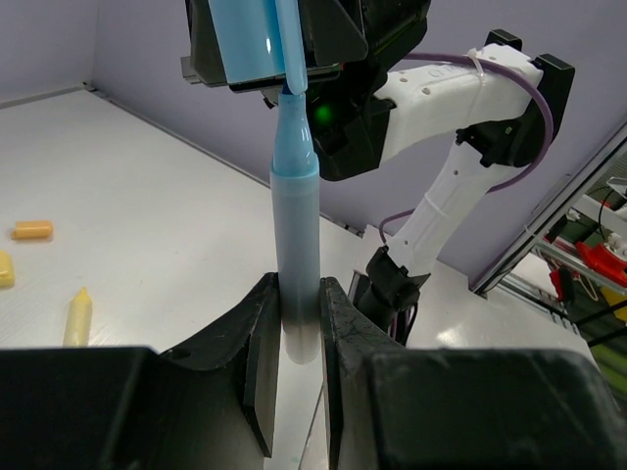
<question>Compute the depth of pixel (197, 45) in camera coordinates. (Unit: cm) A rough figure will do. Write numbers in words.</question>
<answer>thirteen centimetres</answer>
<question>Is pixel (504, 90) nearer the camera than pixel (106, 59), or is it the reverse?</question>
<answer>pixel (504, 90)</answer>
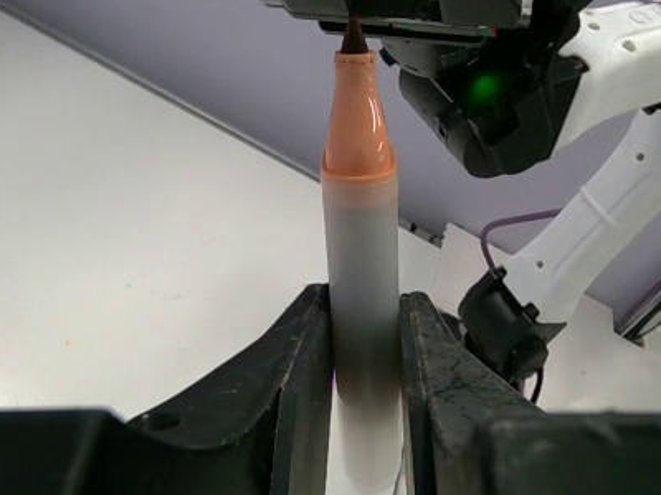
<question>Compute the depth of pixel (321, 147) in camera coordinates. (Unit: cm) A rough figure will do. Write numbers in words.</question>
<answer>eighty-nine centimetres</answer>
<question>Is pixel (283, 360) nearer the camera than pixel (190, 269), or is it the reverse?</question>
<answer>pixel (283, 360)</answer>
